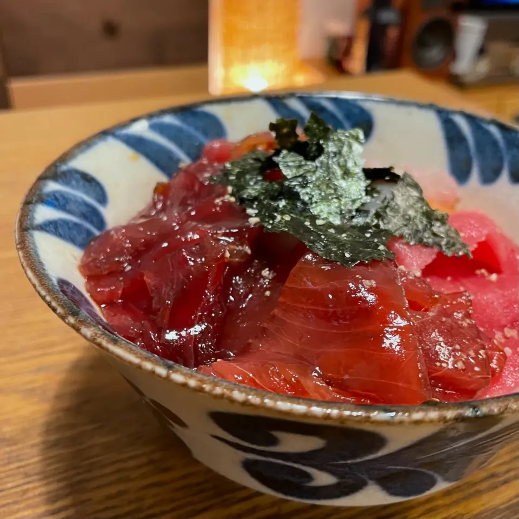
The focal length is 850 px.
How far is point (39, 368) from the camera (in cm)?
27.7
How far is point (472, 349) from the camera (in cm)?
23.4
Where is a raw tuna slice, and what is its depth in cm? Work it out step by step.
Pixel: (350, 330)
Endpoints: (287, 281), (430, 392)
Apparent size = √((430 - 287)² + (392 - 281)²) = 181 px
Physical size ≈ 4.8 cm
Distance = focal length · physical size / apparent size = 850 · 4.8 / 181 = 22.5 cm
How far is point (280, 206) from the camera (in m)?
0.259
